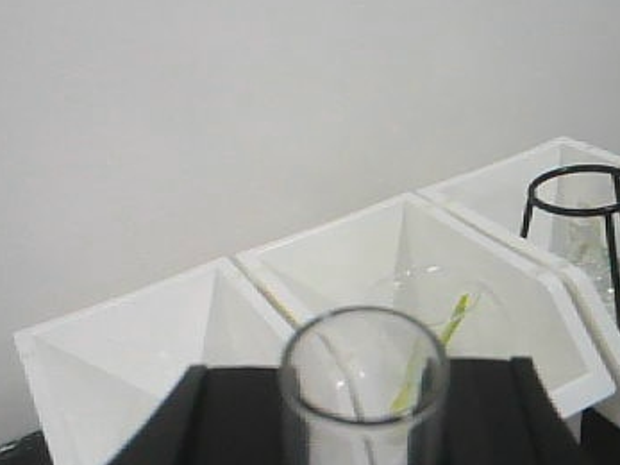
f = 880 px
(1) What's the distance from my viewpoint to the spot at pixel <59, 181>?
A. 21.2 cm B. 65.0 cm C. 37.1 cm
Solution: B
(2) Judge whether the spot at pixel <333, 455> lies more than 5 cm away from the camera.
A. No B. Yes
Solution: B
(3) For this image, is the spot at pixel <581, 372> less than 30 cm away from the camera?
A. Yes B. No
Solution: B
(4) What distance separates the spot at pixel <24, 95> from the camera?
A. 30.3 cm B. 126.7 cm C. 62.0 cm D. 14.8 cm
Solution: C
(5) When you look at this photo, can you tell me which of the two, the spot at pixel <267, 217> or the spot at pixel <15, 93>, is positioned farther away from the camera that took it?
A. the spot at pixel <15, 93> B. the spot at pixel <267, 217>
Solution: B
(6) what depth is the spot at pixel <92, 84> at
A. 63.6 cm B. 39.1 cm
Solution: A
